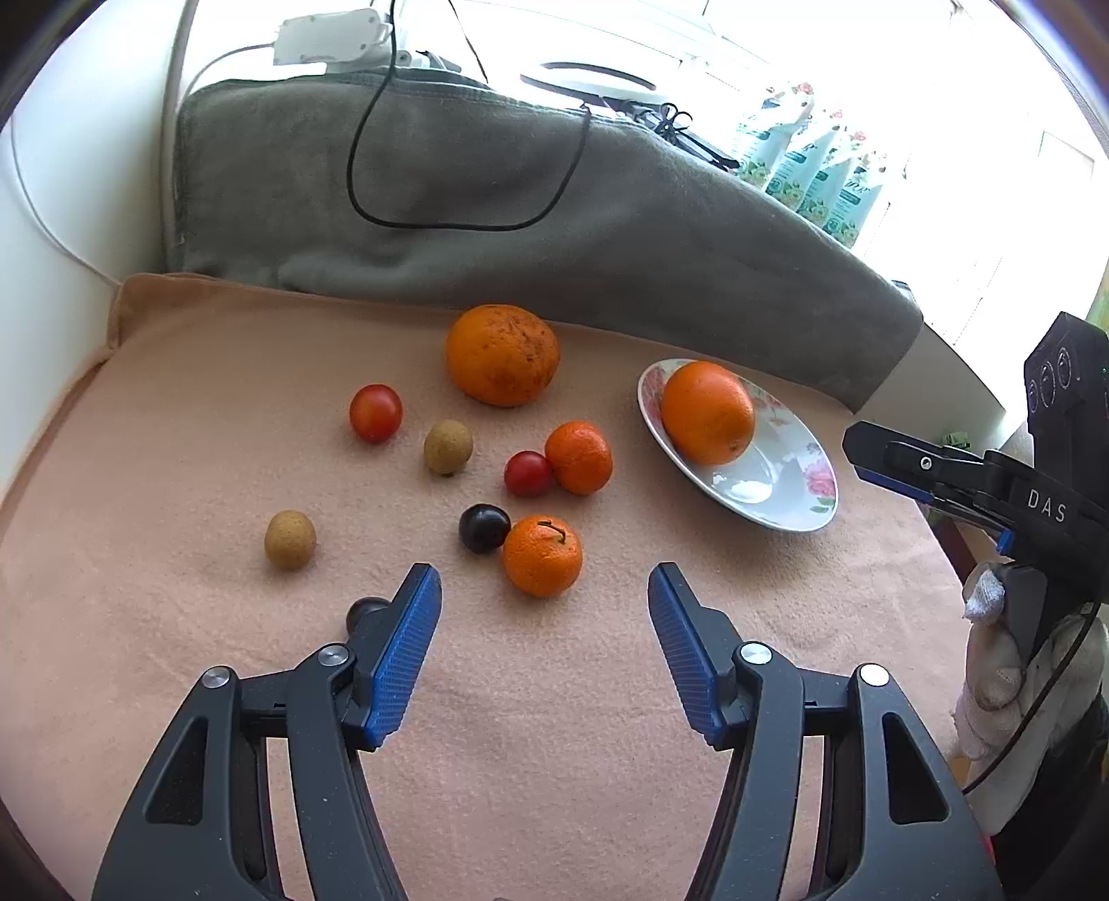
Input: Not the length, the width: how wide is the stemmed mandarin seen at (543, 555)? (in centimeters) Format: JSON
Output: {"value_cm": 3.6}
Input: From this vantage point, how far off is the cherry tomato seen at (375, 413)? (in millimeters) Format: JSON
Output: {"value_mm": 215}
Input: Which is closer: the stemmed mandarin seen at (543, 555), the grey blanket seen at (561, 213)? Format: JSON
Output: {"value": "stemmed mandarin"}
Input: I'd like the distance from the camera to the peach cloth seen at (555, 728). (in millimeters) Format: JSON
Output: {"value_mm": 145}
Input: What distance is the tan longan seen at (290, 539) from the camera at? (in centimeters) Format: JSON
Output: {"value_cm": 15.4}
